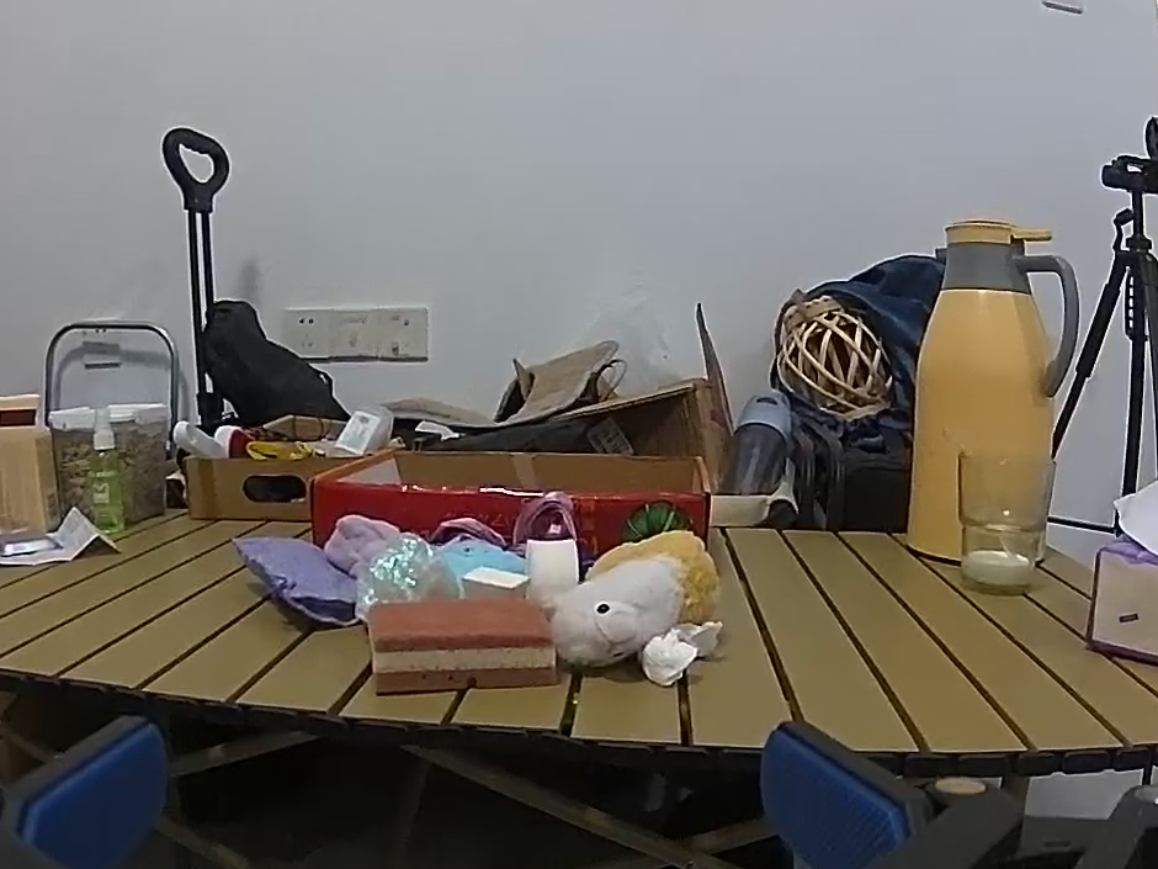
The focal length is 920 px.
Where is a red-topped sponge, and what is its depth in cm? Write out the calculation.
Location: (462, 644)
Endpoints: (371, 649), (552, 639)
Apparent span = sqrt((552 - 371)**2 + (649 - 639)**2) = 181 px
True span ~ 9.7 cm
Distance = focal length * true span / apparent span = 920 * 9.7 / 181 = 49.3 cm
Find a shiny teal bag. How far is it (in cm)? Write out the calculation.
Location: (407, 576)
Endpoints: (357, 581), (446, 563)
Apparent span = sqrt((446 - 357)**2 + (581 - 563)**2) = 91 px
True span ~ 5.6 cm
Distance = focal length * true span / apparent span = 920 * 5.6 / 91 = 56.6 cm
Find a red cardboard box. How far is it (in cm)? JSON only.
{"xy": [509, 498], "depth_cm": 71.2}
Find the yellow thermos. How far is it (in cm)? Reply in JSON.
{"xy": [977, 385], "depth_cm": 69.9}
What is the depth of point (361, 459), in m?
0.863
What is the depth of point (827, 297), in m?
1.259
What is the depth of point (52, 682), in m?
0.487
